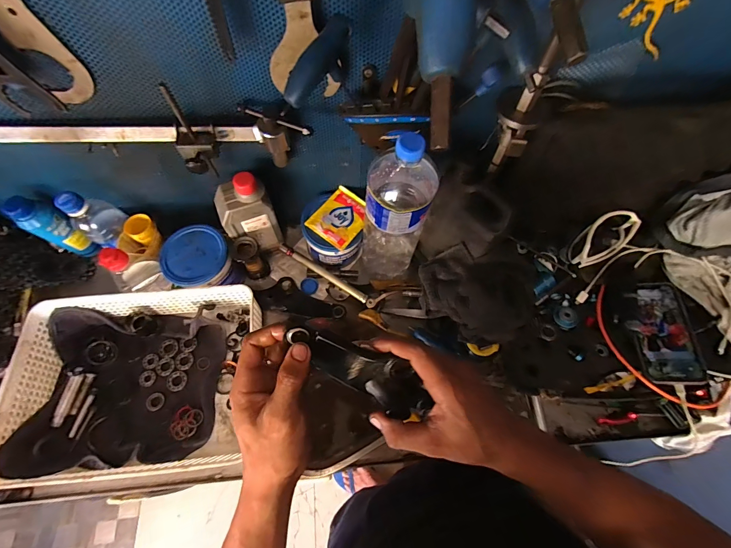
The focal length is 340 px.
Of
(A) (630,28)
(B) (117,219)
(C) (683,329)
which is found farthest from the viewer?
(B) (117,219)

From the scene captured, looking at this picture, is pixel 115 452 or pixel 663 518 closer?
pixel 663 518

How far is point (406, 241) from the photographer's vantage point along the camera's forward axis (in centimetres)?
63.9

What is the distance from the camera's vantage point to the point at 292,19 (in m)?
0.326

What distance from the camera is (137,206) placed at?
22.20 inches

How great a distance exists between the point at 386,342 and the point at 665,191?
54.1cm

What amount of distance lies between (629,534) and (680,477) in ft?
1.716

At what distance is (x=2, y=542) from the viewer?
1.117 metres

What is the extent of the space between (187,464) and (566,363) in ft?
1.788

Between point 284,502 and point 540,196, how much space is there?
528 mm

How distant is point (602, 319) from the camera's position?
1.729ft

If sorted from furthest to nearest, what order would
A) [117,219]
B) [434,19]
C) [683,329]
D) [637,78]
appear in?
[117,219], [683,329], [637,78], [434,19]

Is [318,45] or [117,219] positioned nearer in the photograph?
[318,45]

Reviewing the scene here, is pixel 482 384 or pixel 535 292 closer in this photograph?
pixel 482 384

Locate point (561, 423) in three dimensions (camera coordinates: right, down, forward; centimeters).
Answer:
(30.8, 23.5, 53.8)

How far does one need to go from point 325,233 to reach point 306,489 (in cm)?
104.9

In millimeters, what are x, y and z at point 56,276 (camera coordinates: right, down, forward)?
(-531, 3, 587)

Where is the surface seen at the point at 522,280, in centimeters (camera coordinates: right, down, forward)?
(24.6, 1.0, 53.6)

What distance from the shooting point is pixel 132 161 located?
1.616 feet

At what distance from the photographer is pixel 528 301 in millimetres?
539

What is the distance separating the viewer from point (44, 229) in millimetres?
519

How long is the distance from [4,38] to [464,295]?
0.598 meters

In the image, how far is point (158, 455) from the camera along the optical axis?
48.6 centimetres
